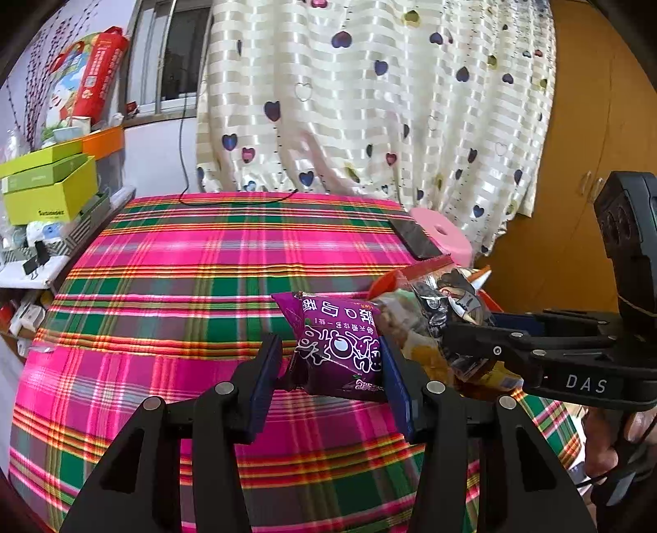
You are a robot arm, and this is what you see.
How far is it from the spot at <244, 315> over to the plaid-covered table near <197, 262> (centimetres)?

13.8 cm

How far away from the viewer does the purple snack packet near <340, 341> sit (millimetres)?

106 mm

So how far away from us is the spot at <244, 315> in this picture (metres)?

0.297 m

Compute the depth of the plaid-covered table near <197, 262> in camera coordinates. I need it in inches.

14.1 in

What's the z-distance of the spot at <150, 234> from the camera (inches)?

15.7 in

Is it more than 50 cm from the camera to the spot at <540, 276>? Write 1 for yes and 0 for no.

1

